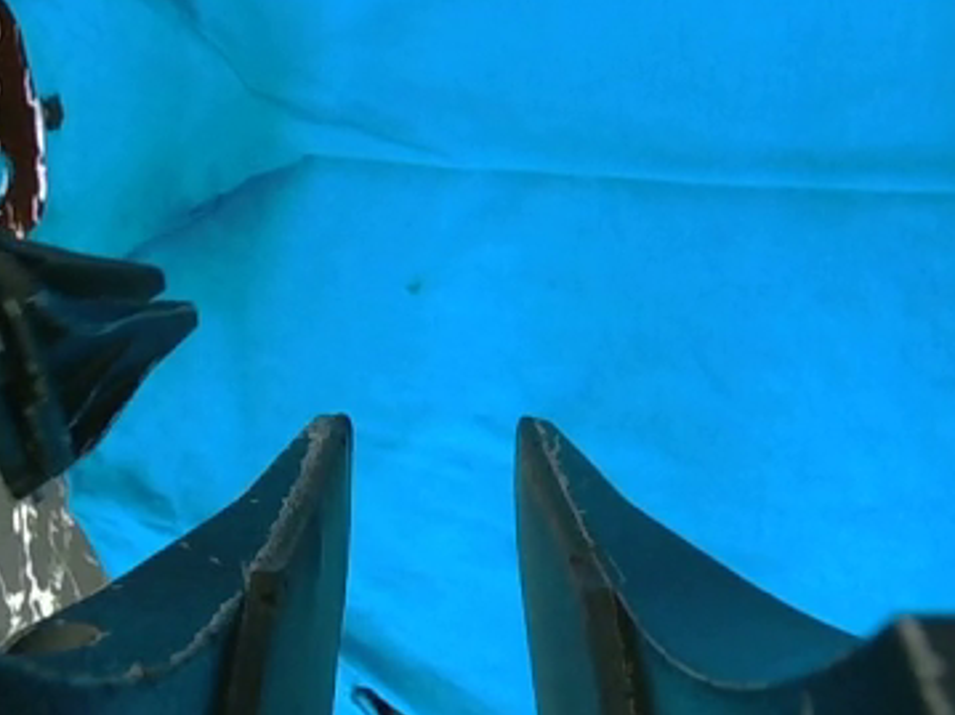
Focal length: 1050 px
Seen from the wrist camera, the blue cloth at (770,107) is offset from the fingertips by 9.2 cm to the right.
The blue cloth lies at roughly 28.5 cm from the camera.
